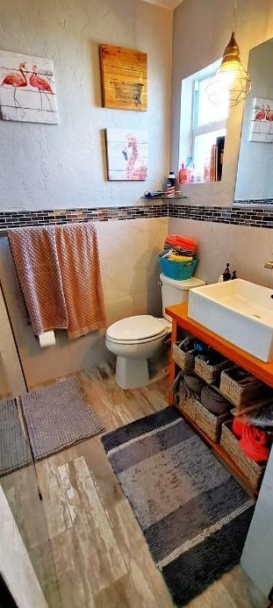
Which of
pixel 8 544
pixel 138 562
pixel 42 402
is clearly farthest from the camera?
pixel 42 402

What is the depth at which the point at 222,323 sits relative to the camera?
1.15m

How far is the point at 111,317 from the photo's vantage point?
2.12m

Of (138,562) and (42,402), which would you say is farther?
(42,402)

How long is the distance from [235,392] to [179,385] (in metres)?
0.52

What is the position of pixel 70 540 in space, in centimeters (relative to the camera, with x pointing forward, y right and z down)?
(108, -27, 97)

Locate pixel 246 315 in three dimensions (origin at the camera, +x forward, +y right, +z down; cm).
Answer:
(102, 42, 5)

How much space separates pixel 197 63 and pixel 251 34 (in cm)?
38

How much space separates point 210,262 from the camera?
1754mm

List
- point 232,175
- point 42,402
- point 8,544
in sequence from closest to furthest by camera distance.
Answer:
point 8,544 < point 232,175 < point 42,402

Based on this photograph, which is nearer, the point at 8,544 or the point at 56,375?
the point at 8,544

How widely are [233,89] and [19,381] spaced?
2.11 meters

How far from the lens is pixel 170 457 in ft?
4.60

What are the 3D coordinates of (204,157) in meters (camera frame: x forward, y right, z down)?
(1.81, 0.45, -0.97)

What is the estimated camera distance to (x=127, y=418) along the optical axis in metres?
1.67

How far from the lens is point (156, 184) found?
197 cm

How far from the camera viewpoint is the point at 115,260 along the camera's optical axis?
1.97 meters

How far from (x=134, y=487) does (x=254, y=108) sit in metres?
1.96

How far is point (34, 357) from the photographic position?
1908 millimetres

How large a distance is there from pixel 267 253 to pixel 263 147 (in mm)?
547

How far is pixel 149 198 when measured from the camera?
196 cm

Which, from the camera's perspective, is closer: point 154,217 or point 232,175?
point 232,175

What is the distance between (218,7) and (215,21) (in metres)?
0.05
